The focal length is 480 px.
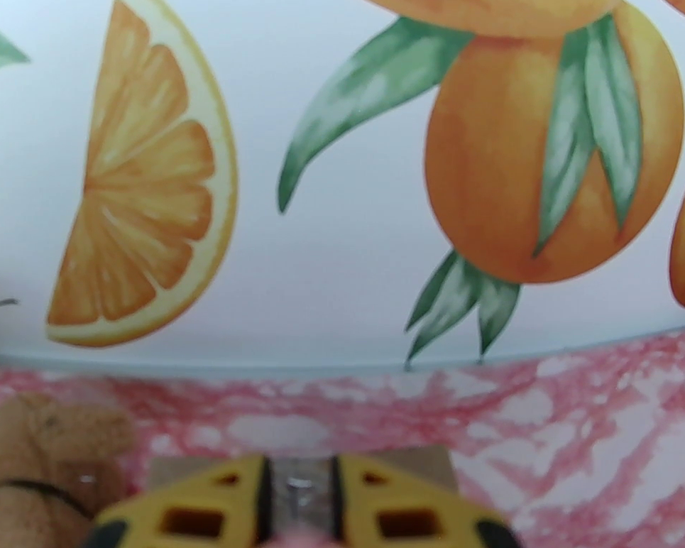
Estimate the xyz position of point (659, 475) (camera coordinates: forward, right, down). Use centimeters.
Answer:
(32.5, 30.1, 19.2)

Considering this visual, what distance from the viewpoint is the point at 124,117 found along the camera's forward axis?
30.5 cm

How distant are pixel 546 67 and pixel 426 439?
315 mm

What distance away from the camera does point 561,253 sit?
1.340ft

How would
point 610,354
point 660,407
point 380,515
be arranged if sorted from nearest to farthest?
1. point 380,515
2. point 660,407
3. point 610,354

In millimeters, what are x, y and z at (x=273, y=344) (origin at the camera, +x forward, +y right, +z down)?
(449, -65, 68)

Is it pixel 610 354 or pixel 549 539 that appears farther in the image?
pixel 610 354

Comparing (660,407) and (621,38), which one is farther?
(660,407)

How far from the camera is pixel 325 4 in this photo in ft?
0.892

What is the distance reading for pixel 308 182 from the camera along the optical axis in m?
0.350

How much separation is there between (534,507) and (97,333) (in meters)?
0.438

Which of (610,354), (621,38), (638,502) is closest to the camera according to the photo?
(621,38)

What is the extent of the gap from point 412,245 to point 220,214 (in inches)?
6.23

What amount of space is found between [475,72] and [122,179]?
27.9 cm

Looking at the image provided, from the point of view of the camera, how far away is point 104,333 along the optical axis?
1.411ft

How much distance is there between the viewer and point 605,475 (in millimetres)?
337

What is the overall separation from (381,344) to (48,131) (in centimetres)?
35.5

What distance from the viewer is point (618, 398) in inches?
15.95

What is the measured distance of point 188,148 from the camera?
326mm

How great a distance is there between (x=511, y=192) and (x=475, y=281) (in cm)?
9.2

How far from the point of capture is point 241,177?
0.343m

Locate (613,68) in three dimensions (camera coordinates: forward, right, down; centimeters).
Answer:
(30.3, 22.3, -15.9)
